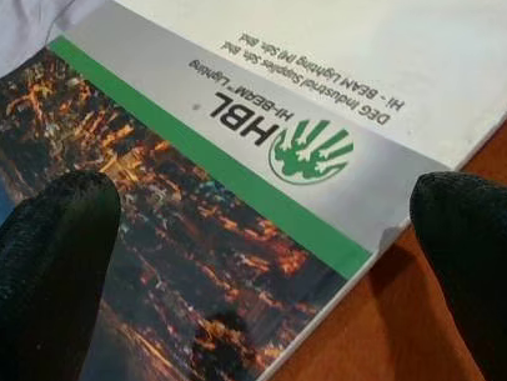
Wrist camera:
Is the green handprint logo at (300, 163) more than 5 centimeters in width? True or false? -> false
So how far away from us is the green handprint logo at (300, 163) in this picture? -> 6.1 inches
